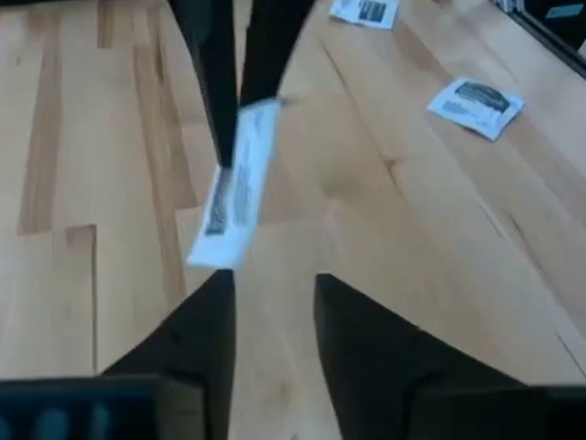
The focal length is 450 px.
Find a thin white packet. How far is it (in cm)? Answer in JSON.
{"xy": [230, 215], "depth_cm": 13.1}
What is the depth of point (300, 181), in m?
0.267
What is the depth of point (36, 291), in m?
0.220
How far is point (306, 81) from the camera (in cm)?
33.1
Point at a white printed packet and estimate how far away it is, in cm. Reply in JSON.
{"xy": [471, 102], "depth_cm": 31.0}
